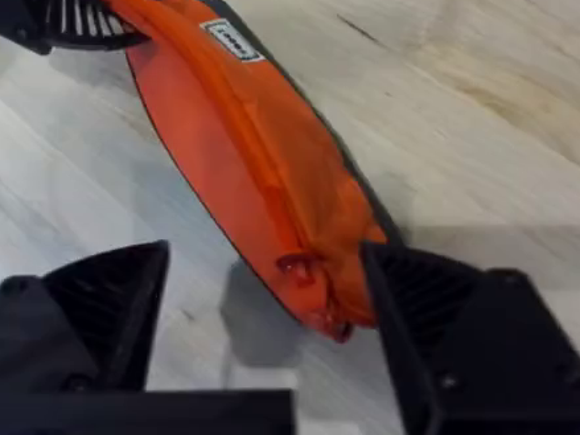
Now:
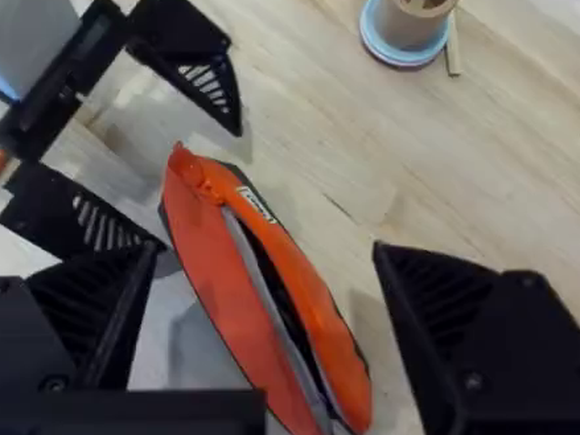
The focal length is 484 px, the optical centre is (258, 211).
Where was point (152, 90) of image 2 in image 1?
out of view
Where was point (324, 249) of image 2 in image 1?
[342, 90]
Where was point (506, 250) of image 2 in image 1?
out of view
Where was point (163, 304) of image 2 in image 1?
[154, 181]
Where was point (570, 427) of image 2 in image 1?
on the gripper
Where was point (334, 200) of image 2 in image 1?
[354, 22]
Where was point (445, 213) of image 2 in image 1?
[522, 13]
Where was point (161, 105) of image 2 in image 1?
out of view
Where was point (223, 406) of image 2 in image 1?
on the gripper
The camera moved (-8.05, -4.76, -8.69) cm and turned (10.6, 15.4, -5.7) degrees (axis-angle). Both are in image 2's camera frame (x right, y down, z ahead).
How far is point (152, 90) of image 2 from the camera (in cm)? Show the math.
Match in image 1: out of view, so can't triangulate
Depth ~ 42.9 cm
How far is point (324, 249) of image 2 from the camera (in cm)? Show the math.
Match in image 1: (342, 90)
Lens distortion: small
Corrected for the turn = (342, 90) rotated by (-10.6, -15.4, 5.7) degrees = (217, 185)
Parallax in x = 217 - 324 = -107 px
Pixels from centre = 217 - 258 = -41 px
Depth = (focal length * move right - pixels from centre * move ahead) / parallax = (484 * (-8.05) - (-41) * (-8.69)) / (-107) = (-3896.2 - 356.29) / (-107) = -4252.49 / (-107) = 39.7 cm
